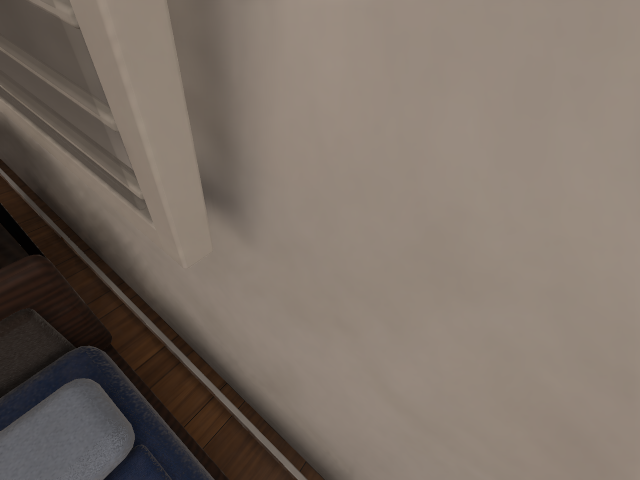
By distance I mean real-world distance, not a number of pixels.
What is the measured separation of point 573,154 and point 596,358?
0.187 m

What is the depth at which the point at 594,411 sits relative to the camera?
11.39 inches

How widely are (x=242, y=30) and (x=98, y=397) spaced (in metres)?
1.081

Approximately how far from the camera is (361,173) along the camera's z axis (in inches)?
12.09

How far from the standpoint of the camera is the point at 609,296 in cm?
22.7

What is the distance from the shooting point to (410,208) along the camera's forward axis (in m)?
0.294

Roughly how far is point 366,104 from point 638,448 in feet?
1.347

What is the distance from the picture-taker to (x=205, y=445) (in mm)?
1325

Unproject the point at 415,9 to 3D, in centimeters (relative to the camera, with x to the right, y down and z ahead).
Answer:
(6.6, -15.9, 20.5)

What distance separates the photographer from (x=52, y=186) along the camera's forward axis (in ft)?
5.119

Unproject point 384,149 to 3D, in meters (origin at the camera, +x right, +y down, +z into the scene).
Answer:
(0.060, -0.084, 0.276)

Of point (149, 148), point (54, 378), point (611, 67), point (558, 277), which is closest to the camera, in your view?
point (611, 67)

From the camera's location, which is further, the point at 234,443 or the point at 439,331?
the point at 234,443

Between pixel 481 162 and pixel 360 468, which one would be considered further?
pixel 360 468

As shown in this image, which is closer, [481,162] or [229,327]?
[481,162]

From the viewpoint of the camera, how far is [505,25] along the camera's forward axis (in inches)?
7.17

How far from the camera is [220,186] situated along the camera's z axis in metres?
0.497

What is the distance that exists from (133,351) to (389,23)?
1.835 m

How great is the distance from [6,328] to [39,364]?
23.0cm

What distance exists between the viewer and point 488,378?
0.354 meters

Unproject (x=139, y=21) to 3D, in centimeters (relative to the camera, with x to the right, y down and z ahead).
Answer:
(-13.1, -15.9, 21.6)

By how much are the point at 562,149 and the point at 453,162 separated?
7.0cm

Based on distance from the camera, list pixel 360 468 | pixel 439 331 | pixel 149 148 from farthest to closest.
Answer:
pixel 360 468 > pixel 439 331 > pixel 149 148
